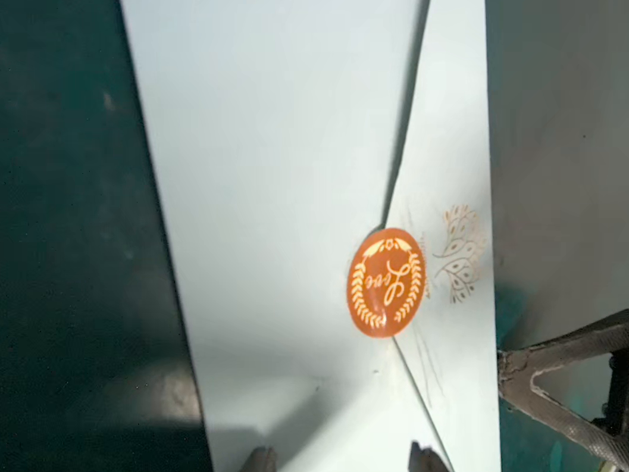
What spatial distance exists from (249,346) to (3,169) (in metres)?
0.053

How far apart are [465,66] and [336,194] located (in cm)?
6.5

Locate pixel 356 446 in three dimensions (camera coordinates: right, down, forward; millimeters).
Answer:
(12, 56, 111)

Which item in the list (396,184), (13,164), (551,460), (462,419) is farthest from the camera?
(551,460)

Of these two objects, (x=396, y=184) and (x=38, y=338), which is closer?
(x=38, y=338)

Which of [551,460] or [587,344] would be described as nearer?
[587,344]

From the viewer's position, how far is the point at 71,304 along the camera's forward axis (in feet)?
0.232

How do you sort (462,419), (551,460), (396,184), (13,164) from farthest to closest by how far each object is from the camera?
(551,460) > (462,419) > (396,184) > (13,164)

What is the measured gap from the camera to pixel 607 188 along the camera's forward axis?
21.0 cm

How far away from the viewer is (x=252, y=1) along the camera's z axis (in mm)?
84

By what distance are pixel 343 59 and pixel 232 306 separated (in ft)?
0.200

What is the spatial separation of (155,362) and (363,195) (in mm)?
61

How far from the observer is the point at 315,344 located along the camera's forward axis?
0.330ft

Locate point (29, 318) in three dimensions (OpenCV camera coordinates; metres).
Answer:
(-0.045, 0.013, 0.067)

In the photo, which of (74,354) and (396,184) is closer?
(74,354)

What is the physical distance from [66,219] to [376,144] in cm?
7.2

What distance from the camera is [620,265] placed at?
0.233 meters

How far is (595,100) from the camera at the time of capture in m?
0.192

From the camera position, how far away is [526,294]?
16.4cm

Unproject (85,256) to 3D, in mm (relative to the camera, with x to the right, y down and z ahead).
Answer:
(-39, 3, 71)

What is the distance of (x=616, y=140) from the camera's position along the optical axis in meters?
0.213

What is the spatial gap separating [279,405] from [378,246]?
0.046m

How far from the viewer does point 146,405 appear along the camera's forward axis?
0.079 meters
